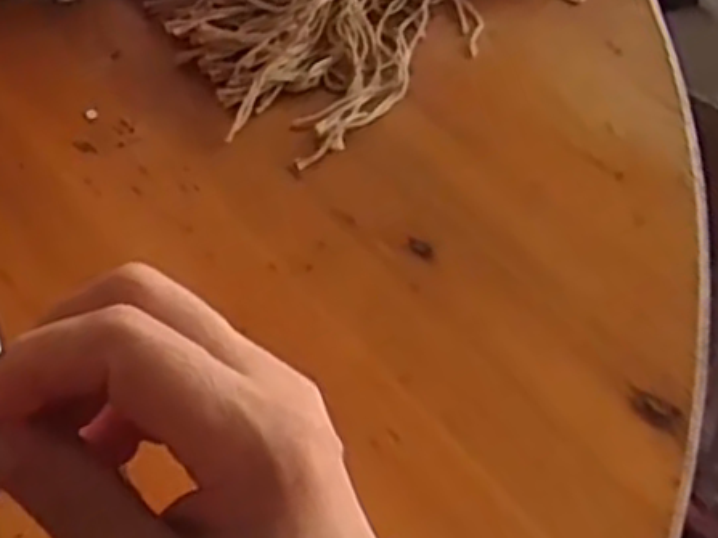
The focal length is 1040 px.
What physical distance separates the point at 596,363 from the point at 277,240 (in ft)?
0.48

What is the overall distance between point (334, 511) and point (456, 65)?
356 millimetres

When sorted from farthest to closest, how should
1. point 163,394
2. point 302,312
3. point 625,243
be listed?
point 625,243
point 302,312
point 163,394

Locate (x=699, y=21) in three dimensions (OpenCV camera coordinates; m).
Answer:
(0.308, -0.226, 0.963)

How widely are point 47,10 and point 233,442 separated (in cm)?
36.9

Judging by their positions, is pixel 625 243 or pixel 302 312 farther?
pixel 625 243

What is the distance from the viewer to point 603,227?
49.7cm

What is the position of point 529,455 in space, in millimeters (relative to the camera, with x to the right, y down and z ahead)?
(66, 72, 427)

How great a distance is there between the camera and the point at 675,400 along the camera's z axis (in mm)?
452

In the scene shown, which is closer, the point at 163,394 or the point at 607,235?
the point at 163,394

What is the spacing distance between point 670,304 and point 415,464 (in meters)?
0.14

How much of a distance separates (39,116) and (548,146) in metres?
0.25

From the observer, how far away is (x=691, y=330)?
0.48 meters

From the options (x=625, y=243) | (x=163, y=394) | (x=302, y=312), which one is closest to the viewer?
(x=163, y=394)

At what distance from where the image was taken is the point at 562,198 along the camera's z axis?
0.50 m

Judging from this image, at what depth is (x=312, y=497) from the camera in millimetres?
221

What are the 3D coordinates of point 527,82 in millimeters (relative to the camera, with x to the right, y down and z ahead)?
(87, -97, 543)

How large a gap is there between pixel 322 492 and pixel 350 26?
35.0 centimetres

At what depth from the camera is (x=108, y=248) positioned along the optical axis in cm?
44.7

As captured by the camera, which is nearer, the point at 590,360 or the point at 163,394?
the point at 163,394

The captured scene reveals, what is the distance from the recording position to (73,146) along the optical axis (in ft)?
1.56

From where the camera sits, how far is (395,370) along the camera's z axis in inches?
17.34

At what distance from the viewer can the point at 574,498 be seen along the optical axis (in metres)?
0.42
